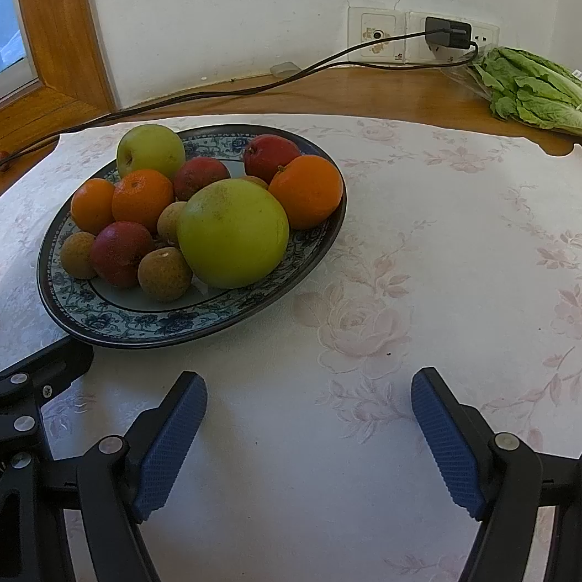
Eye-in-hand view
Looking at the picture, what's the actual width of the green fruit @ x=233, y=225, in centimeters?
Somewhere near 4.2 cm.

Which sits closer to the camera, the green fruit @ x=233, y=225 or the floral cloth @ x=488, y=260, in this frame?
I'd say the green fruit.

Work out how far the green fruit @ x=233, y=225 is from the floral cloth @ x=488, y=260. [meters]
They're about 0.126 m apart.

